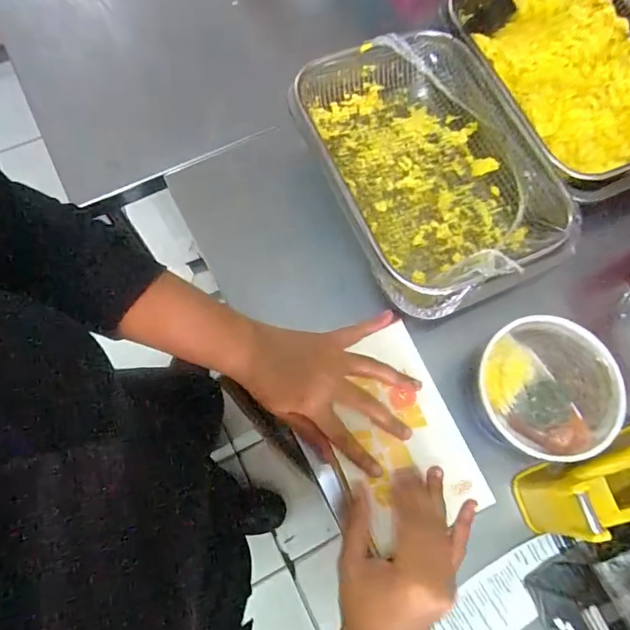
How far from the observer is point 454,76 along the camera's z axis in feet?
1.80

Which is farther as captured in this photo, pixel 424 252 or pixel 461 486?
pixel 424 252

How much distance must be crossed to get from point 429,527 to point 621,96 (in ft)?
1.71

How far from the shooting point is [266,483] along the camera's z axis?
1303mm

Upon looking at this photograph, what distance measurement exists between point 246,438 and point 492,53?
41.72 inches

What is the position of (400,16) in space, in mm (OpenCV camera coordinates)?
(133, -465, 753)

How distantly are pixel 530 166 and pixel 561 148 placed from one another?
0.07 m

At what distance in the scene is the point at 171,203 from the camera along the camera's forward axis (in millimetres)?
616

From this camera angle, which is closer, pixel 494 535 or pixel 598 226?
pixel 494 535

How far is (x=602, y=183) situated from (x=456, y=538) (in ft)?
1.29

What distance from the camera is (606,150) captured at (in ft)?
1.79

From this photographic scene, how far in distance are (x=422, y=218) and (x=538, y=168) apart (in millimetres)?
127

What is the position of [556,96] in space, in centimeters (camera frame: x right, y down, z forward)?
(27.3, -24.8, 54.7)

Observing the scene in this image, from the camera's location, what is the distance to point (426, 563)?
347mm

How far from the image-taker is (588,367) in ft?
1.43

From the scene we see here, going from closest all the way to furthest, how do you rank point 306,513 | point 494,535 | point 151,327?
point 151,327 → point 494,535 → point 306,513

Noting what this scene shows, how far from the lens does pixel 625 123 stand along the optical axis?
1.800ft

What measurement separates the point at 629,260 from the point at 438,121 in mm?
282

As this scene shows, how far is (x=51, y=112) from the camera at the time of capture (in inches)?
24.70

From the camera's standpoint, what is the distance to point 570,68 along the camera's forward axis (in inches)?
22.07

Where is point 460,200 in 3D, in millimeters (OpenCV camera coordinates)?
(165, -130, 548)

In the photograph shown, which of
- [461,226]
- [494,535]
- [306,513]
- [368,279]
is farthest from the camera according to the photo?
[306,513]

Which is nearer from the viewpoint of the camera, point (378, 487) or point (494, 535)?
point (378, 487)
